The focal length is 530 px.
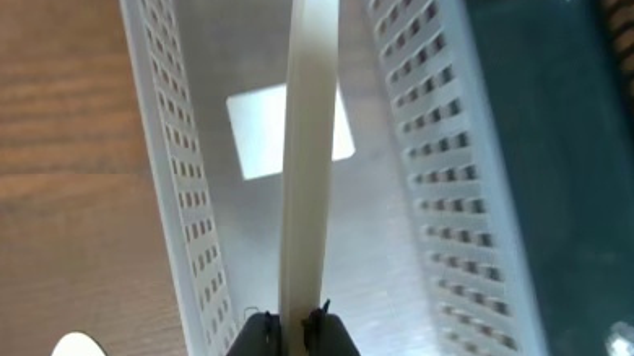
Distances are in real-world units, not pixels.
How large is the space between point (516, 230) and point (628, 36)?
0.375 feet

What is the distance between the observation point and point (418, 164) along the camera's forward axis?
267 millimetres

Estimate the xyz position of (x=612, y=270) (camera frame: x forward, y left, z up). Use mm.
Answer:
(294, -158, -50)

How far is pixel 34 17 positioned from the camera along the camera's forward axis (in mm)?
266

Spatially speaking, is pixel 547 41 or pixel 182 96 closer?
pixel 182 96

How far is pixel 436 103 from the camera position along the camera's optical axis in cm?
22.8

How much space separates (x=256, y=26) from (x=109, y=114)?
0.090 meters

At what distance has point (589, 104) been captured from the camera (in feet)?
0.968

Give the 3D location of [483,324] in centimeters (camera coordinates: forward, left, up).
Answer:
(23.5, -7.2, -6.3)

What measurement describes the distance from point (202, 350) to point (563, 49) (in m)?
0.245

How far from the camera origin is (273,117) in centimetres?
27.7

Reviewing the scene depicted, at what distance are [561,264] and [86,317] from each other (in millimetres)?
252

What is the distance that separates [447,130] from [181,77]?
133mm

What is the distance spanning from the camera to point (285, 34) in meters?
0.279

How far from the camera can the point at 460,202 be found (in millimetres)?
233

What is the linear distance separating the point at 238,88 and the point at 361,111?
2.62 inches

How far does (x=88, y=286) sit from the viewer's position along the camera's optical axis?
0.874 ft

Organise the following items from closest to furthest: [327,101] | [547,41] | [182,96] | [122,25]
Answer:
1. [327,101]
2. [182,96]
3. [122,25]
4. [547,41]

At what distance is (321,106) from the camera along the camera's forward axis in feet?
0.257

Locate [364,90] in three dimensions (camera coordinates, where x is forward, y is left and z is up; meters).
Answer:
(0.283, -0.025, 0.047)

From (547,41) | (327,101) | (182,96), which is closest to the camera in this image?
(327,101)

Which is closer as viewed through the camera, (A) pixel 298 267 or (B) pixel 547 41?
(A) pixel 298 267

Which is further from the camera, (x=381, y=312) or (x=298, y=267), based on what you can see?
(x=381, y=312)
